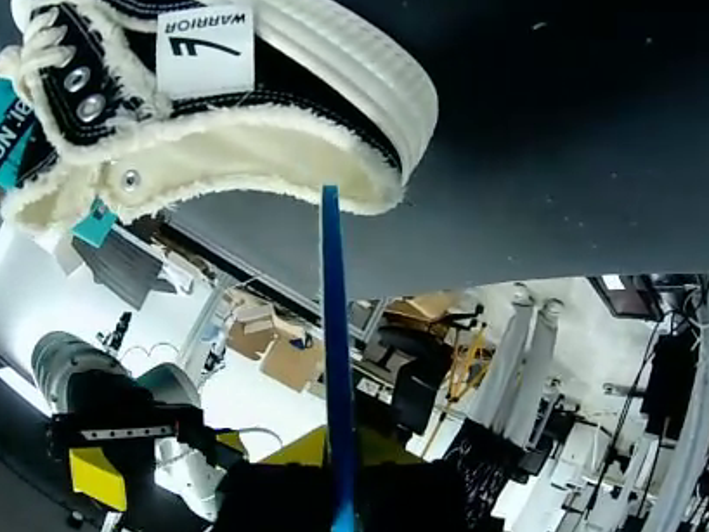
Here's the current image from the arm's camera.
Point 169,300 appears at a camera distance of 110.8 inches.
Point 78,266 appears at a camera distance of 107.9 inches.
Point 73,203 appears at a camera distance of 5.5 inches.
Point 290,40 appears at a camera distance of 4.4 inches.
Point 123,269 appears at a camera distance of 104.3 inches.
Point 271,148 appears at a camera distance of 6.7 inches.
